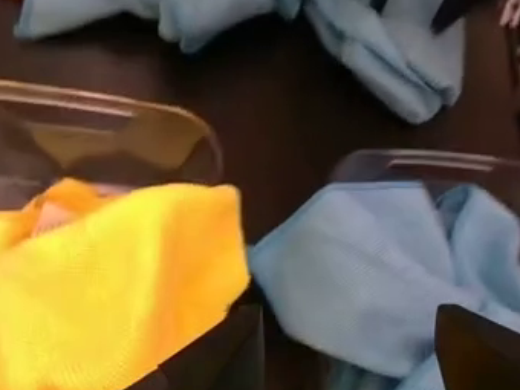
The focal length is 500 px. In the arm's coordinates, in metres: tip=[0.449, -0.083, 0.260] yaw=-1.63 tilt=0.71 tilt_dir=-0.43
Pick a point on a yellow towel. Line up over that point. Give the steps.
Yellow towel: pixel (74, 285)
Going straight down, the gripper lands at: (212, 381)
Error right in the picture ≈ -0.077 m
Error up in the picture ≈ 0.034 m
Picture right, in the arm's axes = (cos(yaw), sin(yaw)) = (cos(-1.63), sin(-1.63)) = (-0.059, -0.998)
Picture up, in the arm's axes = (-sin(yaw), cos(yaw)) = (0.998, -0.059)
Move = error right × picture right + error up × picture up = -0.077 × (-0.059, -0.998) + 0.034 × (0.998, -0.059) = (0.038, 0.075) m
Target = tip + move = (0.449, -0.083) + (0.038, 0.075) = (0.487, -0.008) m
Distance to move = √(0.038² + 0.075²) = 0.084 m
Lined up before the move (within 0.02 m)? 0.084 ≥ 0.02, so no
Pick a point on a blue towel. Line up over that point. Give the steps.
Blue towel: pixel (380, 254)
Going straight down, the gripper lands at: (212, 381)
Error right in the picture ≈ 0.072 m
Error up in the picture ≈ 0.062 m
Picture right, in the arm's axes = (cos(yaw), sin(yaw)) = (cos(-1.63), sin(-1.63)) = (-0.059, -0.998)
Picture up, in the arm's axes = (-sin(yaw), cos(yaw)) = (0.998, -0.059)
Move = error right × picture right + error up × picture up = 0.072 × (-0.059, -0.998) + 0.062 × (0.998, -0.059) = (0.058, -0.076) m
Target = tip + move = (0.449, -0.083) + (0.058, -0.076) = (0.507, -0.159) m
Distance to move = √(0.058² + (-0.076)²) = 0.096 m
Lined up before the move (within 0.02 m)? 0.096 ≥ 0.02, so no
